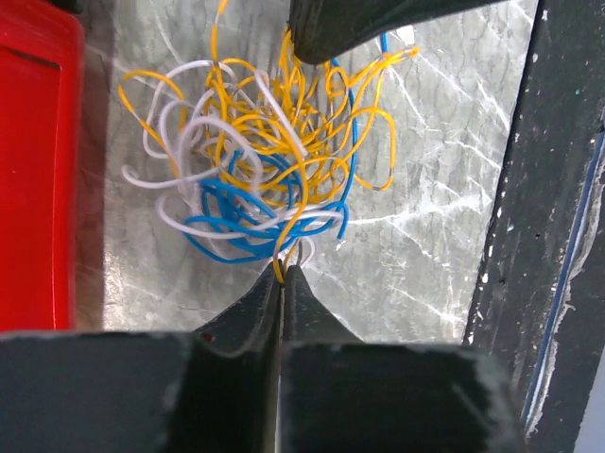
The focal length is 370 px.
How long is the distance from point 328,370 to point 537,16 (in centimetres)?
23.1

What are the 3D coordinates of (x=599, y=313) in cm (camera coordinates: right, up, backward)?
(20.0, -5.7, -24.6)

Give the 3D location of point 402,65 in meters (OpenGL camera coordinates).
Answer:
(0.047, 0.076, -0.171)

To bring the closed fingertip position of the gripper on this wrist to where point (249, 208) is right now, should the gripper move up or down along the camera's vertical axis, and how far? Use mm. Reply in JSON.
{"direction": "up", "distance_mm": 26}

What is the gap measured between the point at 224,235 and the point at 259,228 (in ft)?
0.050

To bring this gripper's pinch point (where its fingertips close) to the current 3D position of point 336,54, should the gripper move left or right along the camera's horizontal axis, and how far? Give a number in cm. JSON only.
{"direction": "right", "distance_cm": 1.8}

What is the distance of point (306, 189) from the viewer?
0.145 metres

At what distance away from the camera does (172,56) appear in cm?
14.2

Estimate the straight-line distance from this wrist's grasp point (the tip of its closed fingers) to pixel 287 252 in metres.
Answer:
0.023

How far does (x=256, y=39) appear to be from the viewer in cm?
15.0

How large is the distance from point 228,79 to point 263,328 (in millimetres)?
108

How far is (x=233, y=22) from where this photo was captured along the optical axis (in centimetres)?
14.6

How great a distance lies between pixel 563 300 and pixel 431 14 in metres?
0.208

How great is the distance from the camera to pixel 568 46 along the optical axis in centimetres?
19.7

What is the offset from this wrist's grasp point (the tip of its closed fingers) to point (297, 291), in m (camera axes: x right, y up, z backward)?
(0.005, -0.001, 0.039)

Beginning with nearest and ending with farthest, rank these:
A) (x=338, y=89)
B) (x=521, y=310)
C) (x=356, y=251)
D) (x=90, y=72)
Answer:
(x=90, y=72) → (x=338, y=89) → (x=356, y=251) → (x=521, y=310)

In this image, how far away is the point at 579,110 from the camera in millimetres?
208

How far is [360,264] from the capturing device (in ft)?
0.613

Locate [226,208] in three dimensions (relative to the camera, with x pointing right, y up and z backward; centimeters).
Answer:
(-3.0, 0.8, -14.8)

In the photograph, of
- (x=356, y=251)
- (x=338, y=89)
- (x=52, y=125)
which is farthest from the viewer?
(x=356, y=251)

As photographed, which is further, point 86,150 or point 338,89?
point 338,89

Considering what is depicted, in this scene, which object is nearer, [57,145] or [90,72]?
[57,145]

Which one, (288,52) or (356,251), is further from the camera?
(356,251)

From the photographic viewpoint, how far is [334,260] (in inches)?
7.16

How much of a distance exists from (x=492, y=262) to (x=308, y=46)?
16.3 centimetres

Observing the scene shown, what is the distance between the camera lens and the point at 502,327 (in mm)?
225

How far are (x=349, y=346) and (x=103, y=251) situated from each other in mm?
143
